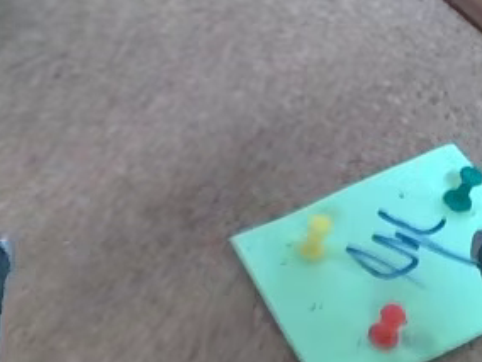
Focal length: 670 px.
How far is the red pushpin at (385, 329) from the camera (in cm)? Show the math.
True size ≈ 1.2 cm
Edges: (377, 348), (398, 305)
Size in the image = √((398 − 377)² + (348 − 305)²) = 48 px
Distance from the camera = focal length × true size / size in the image = 670 × 1.2 / 48 = 16.8 cm
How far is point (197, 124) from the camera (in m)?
0.205
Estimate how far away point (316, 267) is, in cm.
17.9
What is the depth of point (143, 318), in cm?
17.2
